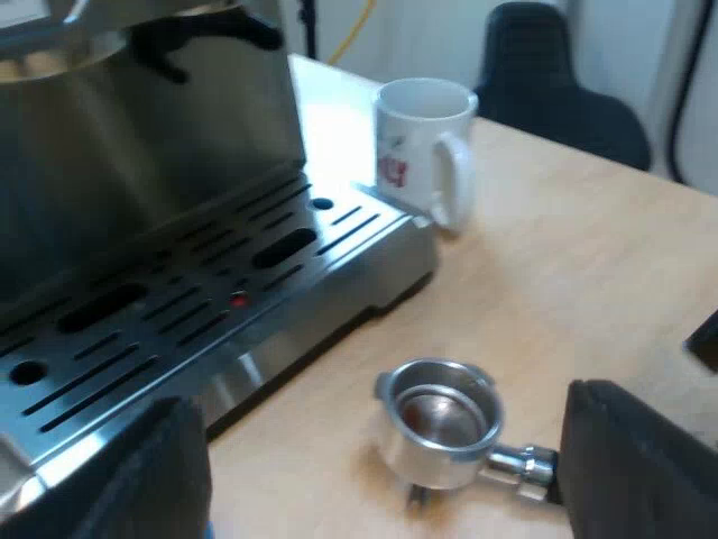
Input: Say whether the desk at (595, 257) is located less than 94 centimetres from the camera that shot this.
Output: yes
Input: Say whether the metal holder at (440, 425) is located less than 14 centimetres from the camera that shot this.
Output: no
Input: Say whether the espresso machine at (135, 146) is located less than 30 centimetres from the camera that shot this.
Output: no
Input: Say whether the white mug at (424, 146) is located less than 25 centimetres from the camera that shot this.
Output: no
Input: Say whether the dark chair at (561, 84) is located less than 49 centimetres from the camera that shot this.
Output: no
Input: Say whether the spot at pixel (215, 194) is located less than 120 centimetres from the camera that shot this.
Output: yes
